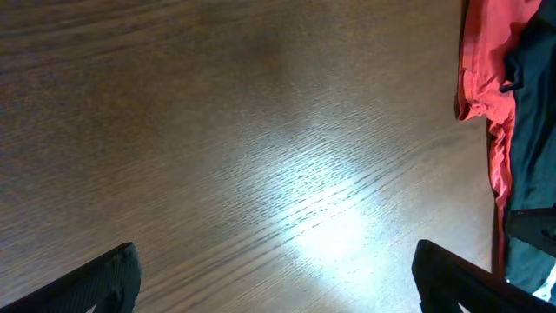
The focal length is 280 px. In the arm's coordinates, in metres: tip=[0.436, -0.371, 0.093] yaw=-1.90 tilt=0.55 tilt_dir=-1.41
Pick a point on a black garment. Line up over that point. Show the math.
Black garment: at (532, 59)
Spot straight below the gripper: (204, 181)
Offset right in the picture ≈ 0.310 m
Offset up in the picture ≈ 0.091 m
Picture right, in the arm's axes = (cos(yaw), sin(yaw)) = (cos(-1.90), sin(-1.90)) = (-0.323, -0.946)
Picture up, in the arm's axes = (-sin(yaw), cos(yaw)) = (0.946, -0.323)
Move = offset right × picture right + offset up × picture up = 0.310 × (-0.323, -0.946) + 0.091 × (0.946, -0.323) = (-0.014, -0.323) m
New position = tip + move = (0.436, -0.371) + (-0.014, -0.323) = (0.422, -0.694) m
Distance to move = √((-0.014)² + (-0.323)²) = 0.323 m
Lined up to begin with (within 0.02 m)? 0.323 ≥ 0.02, so no
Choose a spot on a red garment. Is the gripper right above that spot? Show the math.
Red garment: at (497, 17)
Spot straight below the gripper: (204, 181)
Offset right in the picture ≈ 0.270 m
Offset up in the picture ≈ 0.127 m
Picture right, in the arm's axes = (cos(yaw), sin(yaw)) = (cos(-1.90), sin(-1.90)) = (-0.323, -0.946)
Picture up, in the arm's axes = (-sin(yaw), cos(yaw)) = (0.946, -0.323)
Move = offset right × picture right + offset up × picture up = 0.270 × (-0.323, -0.946) + 0.127 × (0.946, -0.323) = (0.033, -0.296) m
New position = tip + move = (0.436, -0.371) + (0.033, -0.296) = (0.469, -0.667) m
Distance to move = √(0.033² + (-0.296)²) = 0.298 m
Lined up (within 0.02 m)? 0.298 ≥ 0.02, so no
